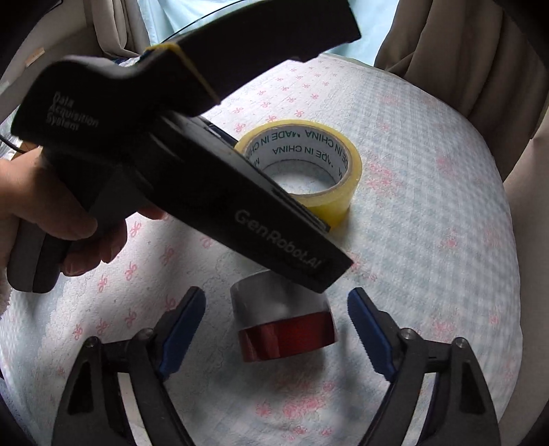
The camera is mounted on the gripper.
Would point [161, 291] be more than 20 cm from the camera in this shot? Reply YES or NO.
NO
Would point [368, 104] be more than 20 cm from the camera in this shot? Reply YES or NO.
YES
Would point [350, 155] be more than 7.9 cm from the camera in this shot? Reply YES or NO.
YES
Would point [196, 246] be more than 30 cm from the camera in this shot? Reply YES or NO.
NO
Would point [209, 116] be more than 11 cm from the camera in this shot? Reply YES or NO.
YES
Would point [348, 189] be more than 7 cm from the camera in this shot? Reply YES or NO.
YES
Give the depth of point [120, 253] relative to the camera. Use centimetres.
~14.9 cm
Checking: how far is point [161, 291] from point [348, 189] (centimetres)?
~14.8 cm
